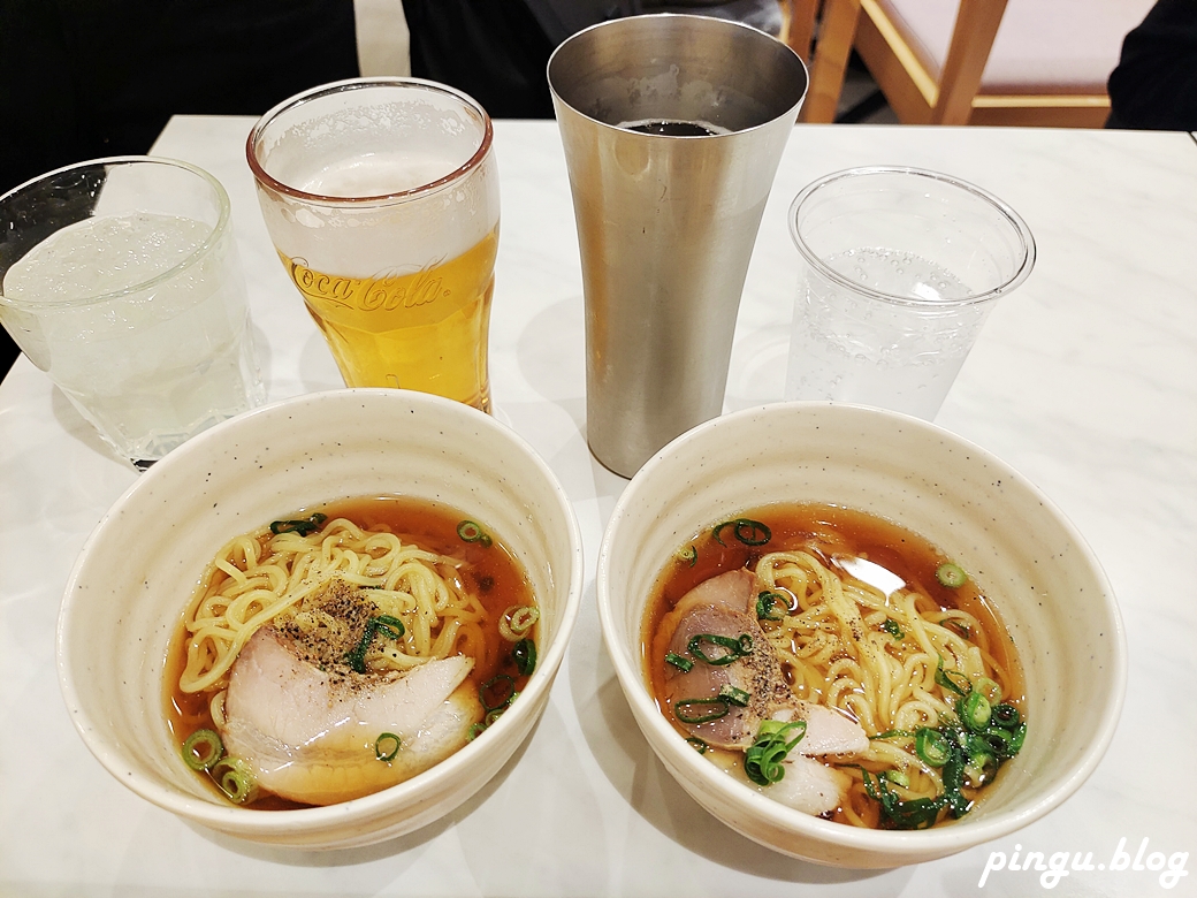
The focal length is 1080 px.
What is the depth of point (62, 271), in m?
0.351
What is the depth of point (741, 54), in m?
0.310
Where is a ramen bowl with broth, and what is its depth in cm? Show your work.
Pixel: (866, 618)
Endpoints: (610, 520), (1106, 744)
Size in the image = sqrt((1106 - 610)^2 + (744 - 520)^2) = 544 px
True size ≈ 14.5 cm
Distance from the camera = focal length * true size / size in the image = 1080 * 14.5 / 544 = 28.8 cm
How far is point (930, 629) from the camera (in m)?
0.296
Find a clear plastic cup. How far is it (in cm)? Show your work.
Pixel: (896, 283)
Endpoints: (821, 396), (965, 183)
Size in the image = sqrt((965 - 821)^2 + (396 - 183)^2) = 257 px
True size ≈ 9.0 cm
Distance from the camera = focal length * true size / size in the image = 1080 * 9.0 / 257 = 37.8 cm
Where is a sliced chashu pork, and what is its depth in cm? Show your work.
Pixel: (340, 722)
Endpoints: (226, 720), (477, 720)
Size in the image = 477 - 226 = 251 px
True size ≈ 6.5 cm
Distance from the camera = focal length * true size / size in the image = 1080 * 6.5 / 251 = 28.0 cm
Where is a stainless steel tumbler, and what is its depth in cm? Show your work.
Pixel: (666, 208)
Endpoints: (631, 474), (685, 18)
Size in the image = sqrt((685 - 631)^2 + (474 - 18)^2) = 459 px
True size ≈ 13.3 cm
Distance from the camera = focal length * true size / size in the image = 1080 * 13.3 / 459 = 31.3 cm
